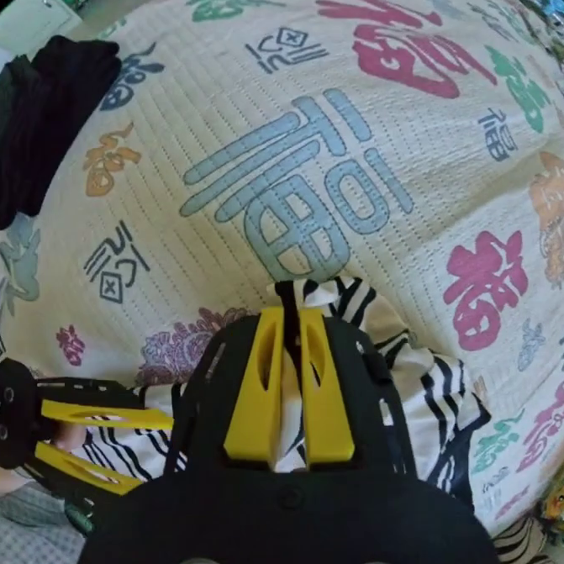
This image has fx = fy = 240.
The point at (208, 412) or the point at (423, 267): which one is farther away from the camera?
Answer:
The point at (423, 267)
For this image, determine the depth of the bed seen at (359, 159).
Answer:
17.7 cm
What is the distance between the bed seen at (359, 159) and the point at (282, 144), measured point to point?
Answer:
6.1 cm
